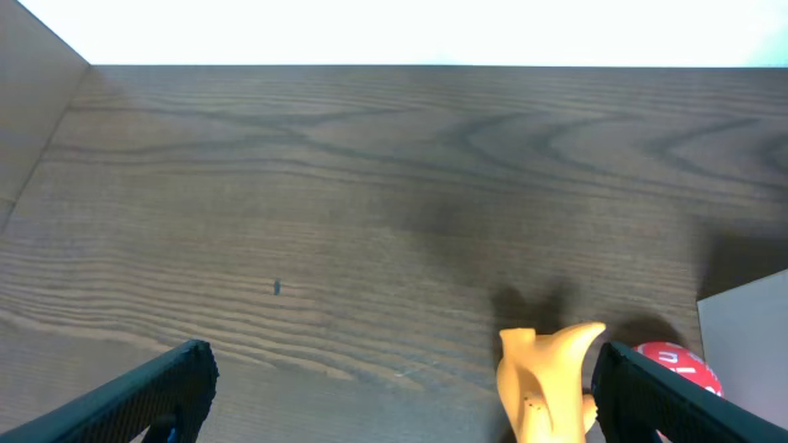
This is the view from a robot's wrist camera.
(1) Starting from the centre of the picture, which direction leads toward the yellow toy, right or left? Return JSON.
Solution: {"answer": "right"}
(2) Of the left or right border of the picture, which does the yellow toy sit away from? Return JSON.
Solution: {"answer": "left"}
